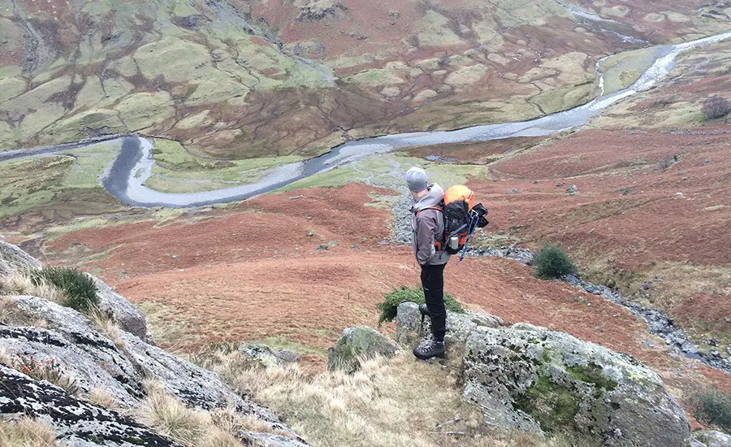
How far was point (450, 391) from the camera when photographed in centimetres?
872

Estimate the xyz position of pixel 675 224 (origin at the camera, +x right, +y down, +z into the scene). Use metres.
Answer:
(19.73, 0.08, 26.14)

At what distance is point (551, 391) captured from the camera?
772 cm

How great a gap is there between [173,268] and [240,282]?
1652cm

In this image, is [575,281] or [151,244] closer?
[575,281]

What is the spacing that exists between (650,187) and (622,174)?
32.4ft

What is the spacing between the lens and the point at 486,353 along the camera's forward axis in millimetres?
8617

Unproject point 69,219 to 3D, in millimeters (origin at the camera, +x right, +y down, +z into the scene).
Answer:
(-49220, -743, 68250)

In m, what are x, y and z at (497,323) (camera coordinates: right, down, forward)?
(3.97, 3.02, 12.34)

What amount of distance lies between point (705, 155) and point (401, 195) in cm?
3158

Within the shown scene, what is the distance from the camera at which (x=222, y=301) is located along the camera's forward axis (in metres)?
17.0

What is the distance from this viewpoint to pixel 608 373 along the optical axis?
7.46m

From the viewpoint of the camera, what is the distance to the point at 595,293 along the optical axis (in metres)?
24.3

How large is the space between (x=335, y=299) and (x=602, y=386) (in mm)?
12467

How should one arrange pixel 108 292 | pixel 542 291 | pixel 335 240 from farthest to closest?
pixel 335 240 → pixel 542 291 → pixel 108 292

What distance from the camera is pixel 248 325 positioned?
1433 centimetres

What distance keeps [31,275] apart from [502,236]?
102 feet

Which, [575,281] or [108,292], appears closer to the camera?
[108,292]

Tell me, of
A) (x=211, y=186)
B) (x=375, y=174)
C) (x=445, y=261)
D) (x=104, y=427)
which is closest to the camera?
(x=104, y=427)

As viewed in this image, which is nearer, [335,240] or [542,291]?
[542,291]

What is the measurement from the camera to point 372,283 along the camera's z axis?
2259 cm

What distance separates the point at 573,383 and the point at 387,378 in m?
3.76

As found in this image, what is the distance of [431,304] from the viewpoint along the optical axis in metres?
9.24
